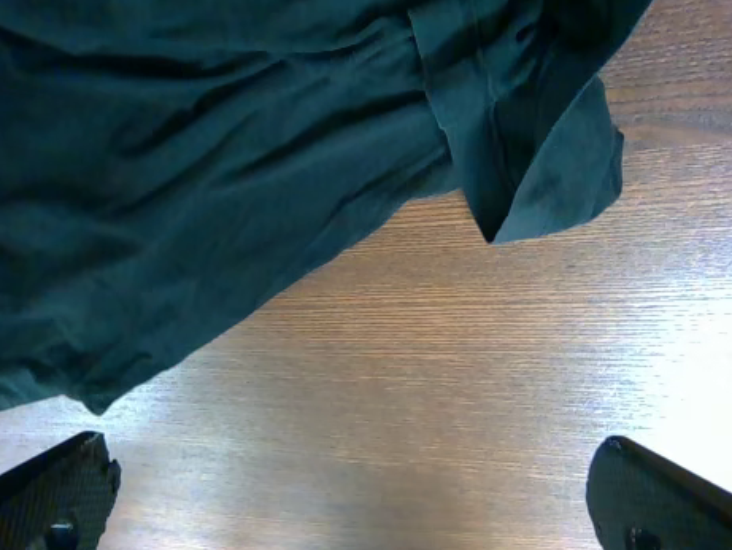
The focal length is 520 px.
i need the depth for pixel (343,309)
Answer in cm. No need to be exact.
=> 30 cm
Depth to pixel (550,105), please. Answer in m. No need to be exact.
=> 0.20 m
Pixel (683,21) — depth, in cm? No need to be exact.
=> 22 cm
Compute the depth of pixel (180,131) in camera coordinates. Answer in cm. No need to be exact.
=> 28 cm
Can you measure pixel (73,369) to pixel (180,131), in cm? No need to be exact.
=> 19 cm
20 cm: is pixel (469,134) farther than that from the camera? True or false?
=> true
